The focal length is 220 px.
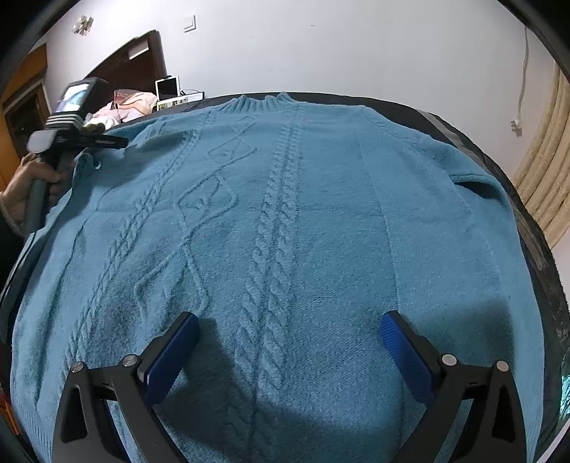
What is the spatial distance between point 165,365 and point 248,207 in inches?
4.81

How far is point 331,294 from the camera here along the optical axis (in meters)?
0.119

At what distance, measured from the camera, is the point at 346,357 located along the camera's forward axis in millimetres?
97

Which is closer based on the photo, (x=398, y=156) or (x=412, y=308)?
(x=412, y=308)

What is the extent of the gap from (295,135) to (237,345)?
0.218 m

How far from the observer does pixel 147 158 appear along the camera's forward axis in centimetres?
22.1

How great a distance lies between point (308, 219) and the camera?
0.496 feet

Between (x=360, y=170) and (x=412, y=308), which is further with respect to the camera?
(x=360, y=170)

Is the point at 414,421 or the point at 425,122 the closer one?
the point at 414,421

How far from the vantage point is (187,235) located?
0.146m

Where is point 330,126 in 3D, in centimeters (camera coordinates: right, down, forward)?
(5.1, -15.0, 22.9)

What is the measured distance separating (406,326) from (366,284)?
3.8 cm

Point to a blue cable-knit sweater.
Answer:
(285, 221)

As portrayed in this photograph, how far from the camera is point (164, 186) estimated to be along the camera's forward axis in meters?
0.185

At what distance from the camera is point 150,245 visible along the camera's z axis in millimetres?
142

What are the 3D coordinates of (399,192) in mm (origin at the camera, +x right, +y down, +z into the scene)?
(94, -51, 164)

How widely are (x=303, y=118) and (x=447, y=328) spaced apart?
0.923ft

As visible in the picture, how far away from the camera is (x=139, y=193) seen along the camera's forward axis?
18.2cm
